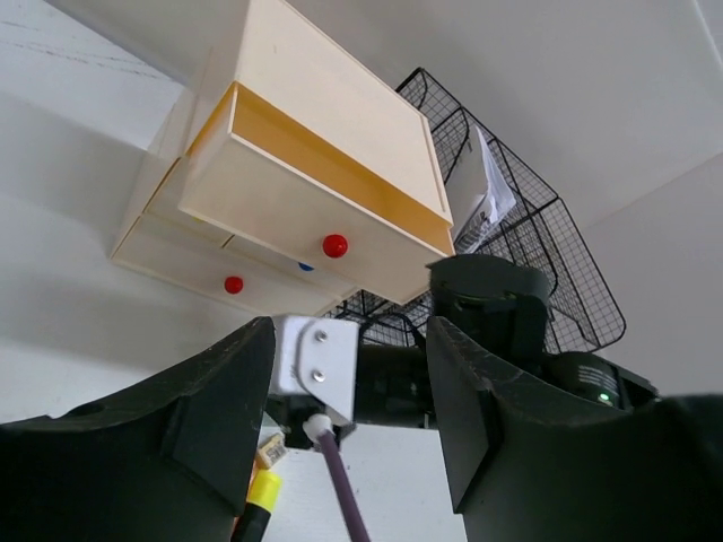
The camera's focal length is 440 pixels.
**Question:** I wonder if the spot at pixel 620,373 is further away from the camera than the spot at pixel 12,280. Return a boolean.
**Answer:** False

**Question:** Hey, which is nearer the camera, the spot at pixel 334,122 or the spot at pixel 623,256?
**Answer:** The spot at pixel 334,122.

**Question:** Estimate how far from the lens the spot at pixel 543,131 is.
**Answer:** 76.8 cm.

